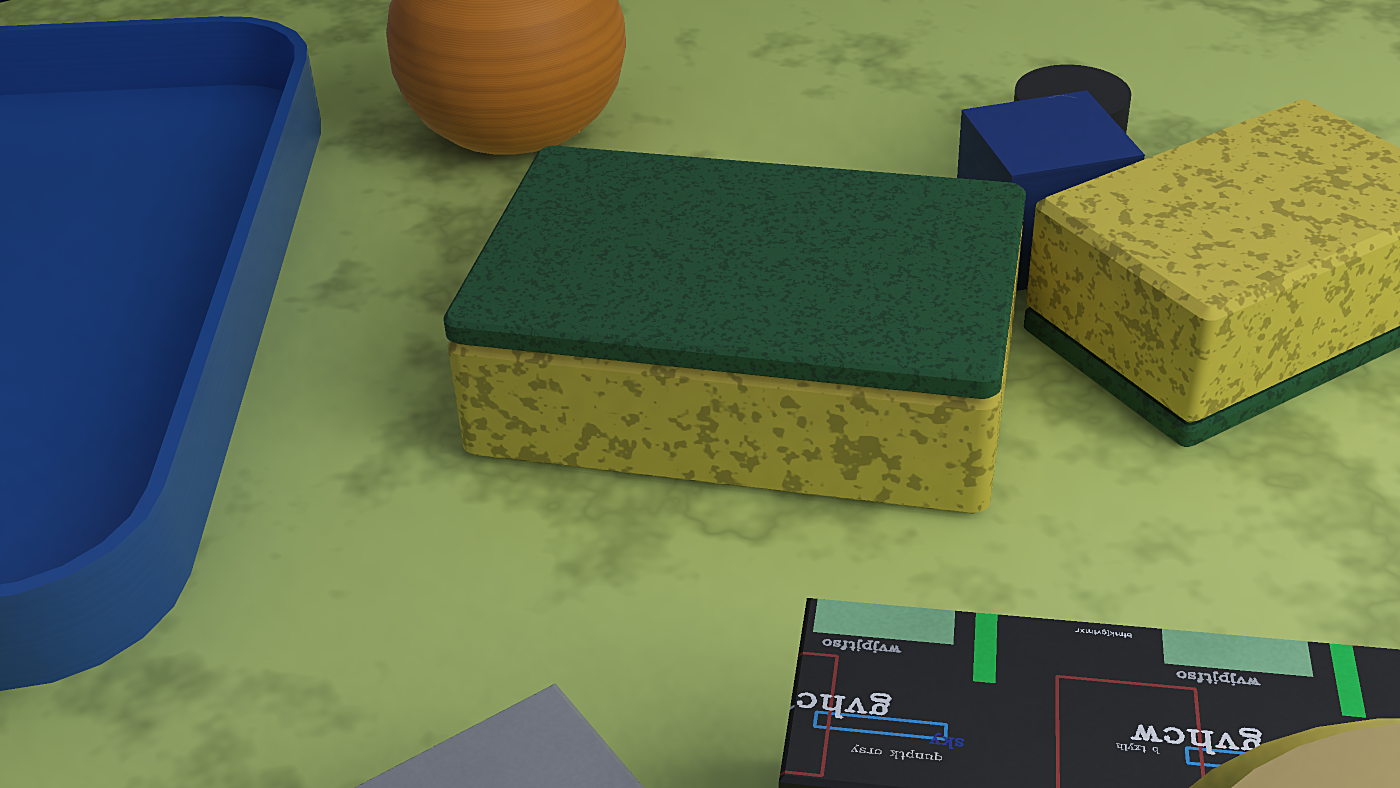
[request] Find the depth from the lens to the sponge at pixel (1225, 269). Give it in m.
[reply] ~0.357 m.
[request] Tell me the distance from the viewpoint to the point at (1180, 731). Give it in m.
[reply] ~0.253 m.
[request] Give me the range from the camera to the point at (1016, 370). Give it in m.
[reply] ~0.391 m.
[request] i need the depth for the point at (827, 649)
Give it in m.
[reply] ~0.269 m.
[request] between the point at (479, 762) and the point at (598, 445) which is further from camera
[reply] The point at (598, 445).
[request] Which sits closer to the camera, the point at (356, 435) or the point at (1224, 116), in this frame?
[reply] The point at (356, 435).
